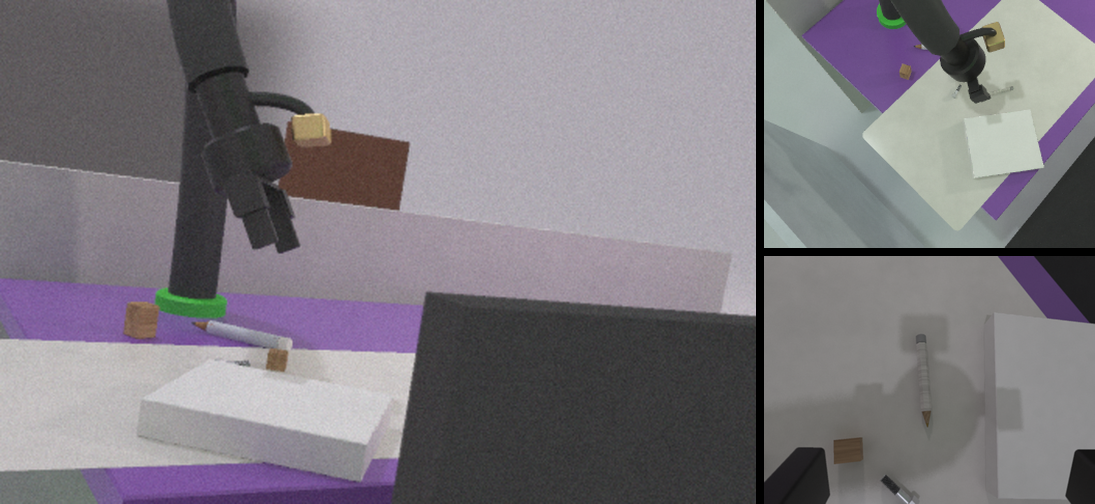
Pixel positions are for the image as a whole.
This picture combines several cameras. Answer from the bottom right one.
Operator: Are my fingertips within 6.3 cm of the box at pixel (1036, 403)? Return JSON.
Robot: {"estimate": false}
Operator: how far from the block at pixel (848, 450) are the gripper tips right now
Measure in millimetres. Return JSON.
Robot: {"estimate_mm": 127}
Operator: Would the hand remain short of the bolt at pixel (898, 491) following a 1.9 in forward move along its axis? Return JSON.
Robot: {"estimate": true}
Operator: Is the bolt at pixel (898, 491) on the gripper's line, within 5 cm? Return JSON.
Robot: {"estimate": false}
